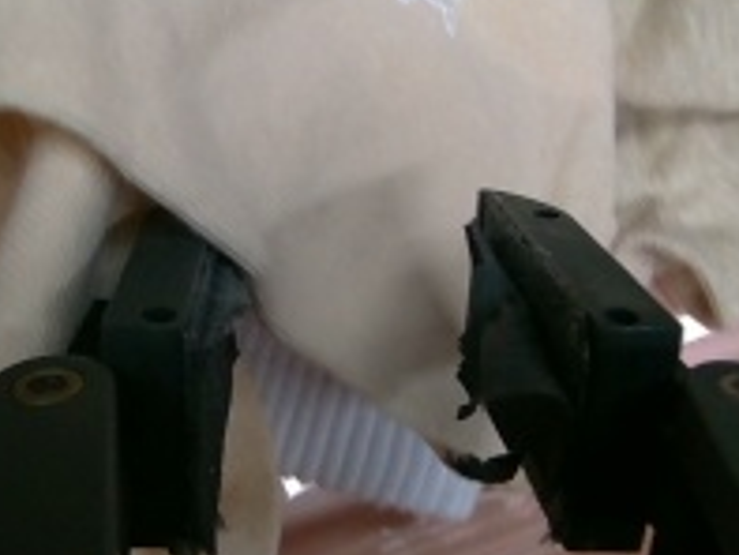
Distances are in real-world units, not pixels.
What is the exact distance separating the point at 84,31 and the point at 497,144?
5.3 centimetres

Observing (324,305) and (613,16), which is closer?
(324,305)

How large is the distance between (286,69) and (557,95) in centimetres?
3.9

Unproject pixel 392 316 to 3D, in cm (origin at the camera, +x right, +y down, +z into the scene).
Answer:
(0.2, 0.5, 9.9)

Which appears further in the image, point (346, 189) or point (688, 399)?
point (346, 189)

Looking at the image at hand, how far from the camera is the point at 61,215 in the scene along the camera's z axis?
3.13 inches

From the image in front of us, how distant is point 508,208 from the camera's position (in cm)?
9.6

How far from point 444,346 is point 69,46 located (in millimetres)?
55

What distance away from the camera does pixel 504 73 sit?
0.11 m

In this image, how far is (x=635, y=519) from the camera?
0.08 meters

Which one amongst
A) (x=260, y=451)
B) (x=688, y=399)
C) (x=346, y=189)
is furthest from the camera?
(x=260, y=451)

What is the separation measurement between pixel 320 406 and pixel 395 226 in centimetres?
5.0

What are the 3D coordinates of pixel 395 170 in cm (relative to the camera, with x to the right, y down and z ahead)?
(0.3, -1.3, 9.6)

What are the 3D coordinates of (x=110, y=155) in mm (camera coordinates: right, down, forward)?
(-26, -12, 79)

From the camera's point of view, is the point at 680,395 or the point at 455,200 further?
the point at 455,200

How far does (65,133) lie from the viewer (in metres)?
0.08

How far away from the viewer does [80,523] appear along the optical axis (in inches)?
2.16

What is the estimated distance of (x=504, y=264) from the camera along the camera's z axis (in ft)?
0.31

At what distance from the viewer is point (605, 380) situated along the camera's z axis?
7.6 centimetres

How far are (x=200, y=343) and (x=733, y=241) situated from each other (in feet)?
0.39

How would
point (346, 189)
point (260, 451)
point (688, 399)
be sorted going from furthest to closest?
1. point (260, 451)
2. point (346, 189)
3. point (688, 399)

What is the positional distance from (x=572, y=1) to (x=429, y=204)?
0.166ft

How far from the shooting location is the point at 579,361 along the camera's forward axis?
77mm
